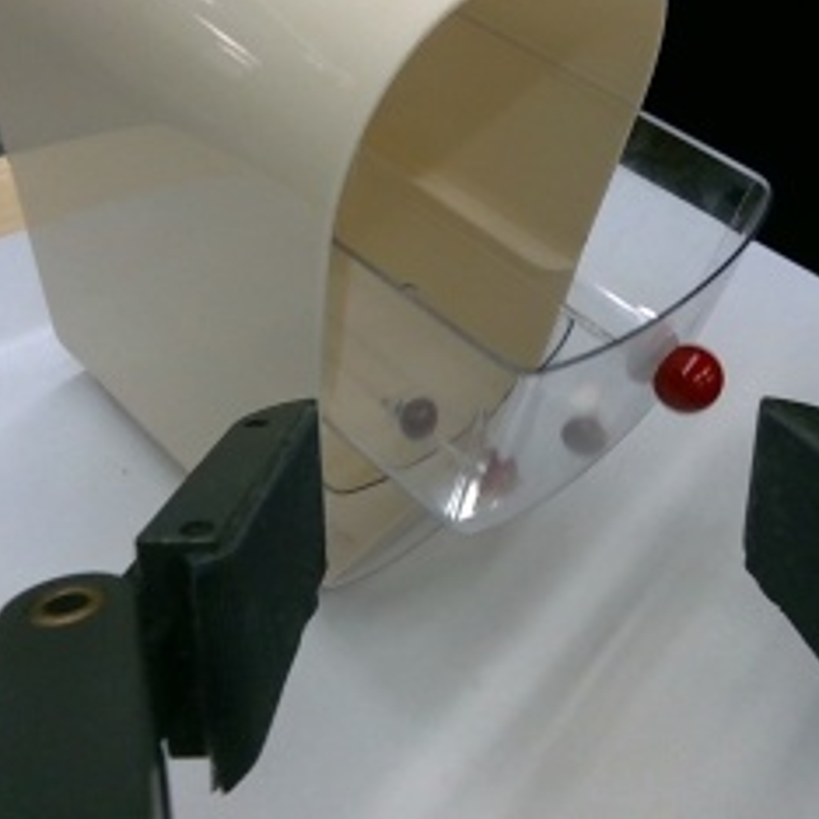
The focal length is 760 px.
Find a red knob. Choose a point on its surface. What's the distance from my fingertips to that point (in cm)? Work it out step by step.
Where the fingertips would meet: pixel (541, 449), depth ≈ 11.4 cm
Red knob: pixel (691, 372), depth ≈ 18.8 cm
Forward = object depth - fingertip depth = 18.8 - 11.4 = 7.4 cm
Right of the fingertips ≈ 4.3 cm
Down from the fingertips ≈ -1.4 cm
Distance = √(forward² + right² + down²) = √(7.4² + 4.3² + (-1.4)²) = 8.7 cm
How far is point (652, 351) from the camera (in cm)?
17.8
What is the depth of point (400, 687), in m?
0.269
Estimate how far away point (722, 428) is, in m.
0.387
